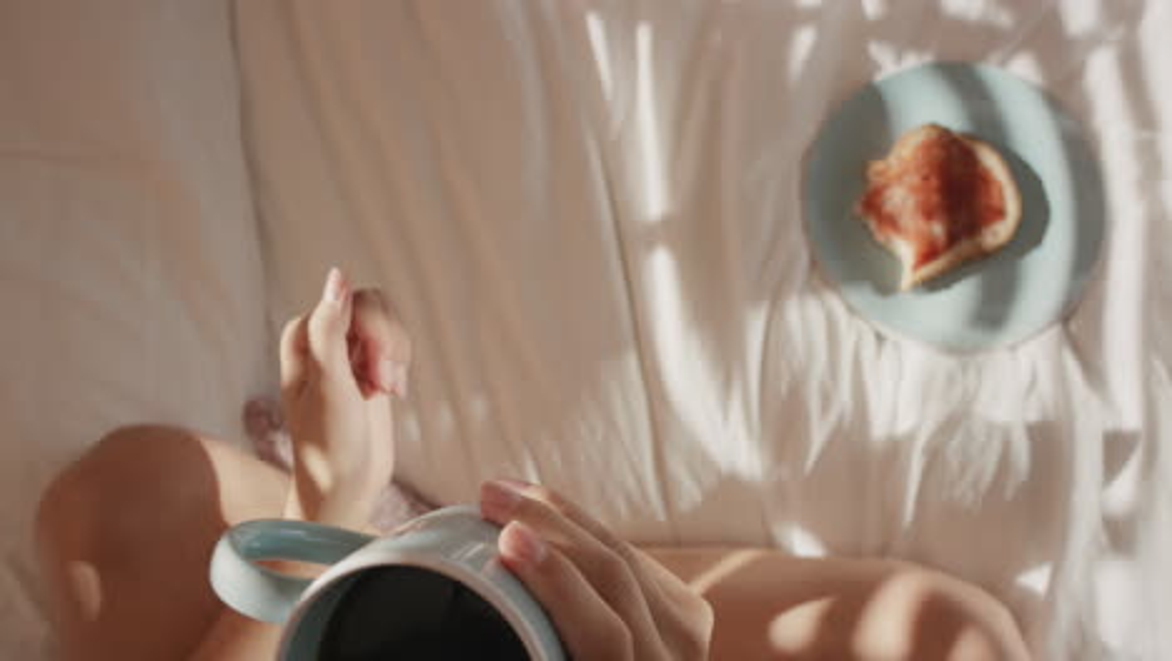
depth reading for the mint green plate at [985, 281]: 106.7 centimetres.
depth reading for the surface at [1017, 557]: 106.2 centimetres.
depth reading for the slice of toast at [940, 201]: 106.5 centimetres.
